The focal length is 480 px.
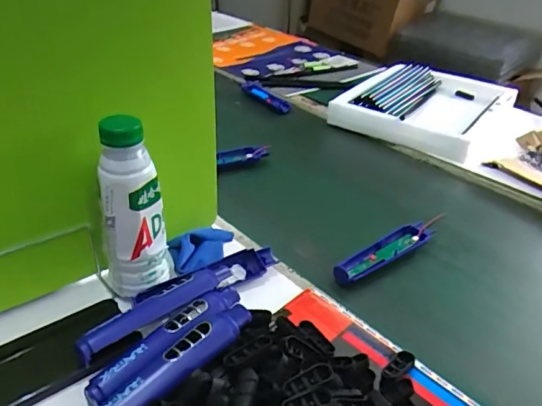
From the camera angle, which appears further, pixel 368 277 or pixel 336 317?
pixel 368 277

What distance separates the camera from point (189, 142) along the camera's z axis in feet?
1.817

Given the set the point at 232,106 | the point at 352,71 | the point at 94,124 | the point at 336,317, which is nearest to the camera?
the point at 94,124

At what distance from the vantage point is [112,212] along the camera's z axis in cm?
46.9

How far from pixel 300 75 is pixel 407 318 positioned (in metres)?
0.850

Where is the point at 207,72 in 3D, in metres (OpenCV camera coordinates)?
(-0.061, -0.127, 0.464)

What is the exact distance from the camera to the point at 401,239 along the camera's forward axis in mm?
650

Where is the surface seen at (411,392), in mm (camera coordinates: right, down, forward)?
(124, 167, 422)

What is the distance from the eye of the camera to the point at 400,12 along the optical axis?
100.11 inches

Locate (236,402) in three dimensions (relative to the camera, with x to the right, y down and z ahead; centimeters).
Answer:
(-2.8, 15.9, 38.1)

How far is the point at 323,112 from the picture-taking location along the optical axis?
107.8cm

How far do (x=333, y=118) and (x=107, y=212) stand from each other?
0.616 metres

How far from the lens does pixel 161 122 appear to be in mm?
498

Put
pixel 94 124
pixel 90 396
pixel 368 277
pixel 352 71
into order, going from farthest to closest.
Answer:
pixel 352 71
pixel 368 277
pixel 94 124
pixel 90 396

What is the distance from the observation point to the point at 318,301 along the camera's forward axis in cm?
52.8

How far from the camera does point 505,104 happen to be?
1.049 metres

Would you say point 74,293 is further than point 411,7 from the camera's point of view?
No

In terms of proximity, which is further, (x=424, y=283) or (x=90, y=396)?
(x=424, y=283)

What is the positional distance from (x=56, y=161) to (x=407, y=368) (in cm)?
38.5

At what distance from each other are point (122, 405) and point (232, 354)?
0.099m

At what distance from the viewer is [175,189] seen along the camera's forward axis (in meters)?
0.619

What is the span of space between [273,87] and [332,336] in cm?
82.9

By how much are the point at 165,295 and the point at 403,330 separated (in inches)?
11.80
